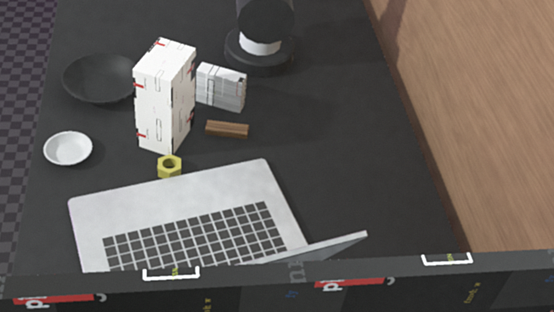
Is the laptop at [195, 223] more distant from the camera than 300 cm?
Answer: No.
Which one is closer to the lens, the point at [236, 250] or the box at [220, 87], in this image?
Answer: The point at [236, 250].
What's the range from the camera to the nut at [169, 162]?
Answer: 113.4 cm.
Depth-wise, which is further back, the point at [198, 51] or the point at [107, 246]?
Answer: The point at [198, 51].
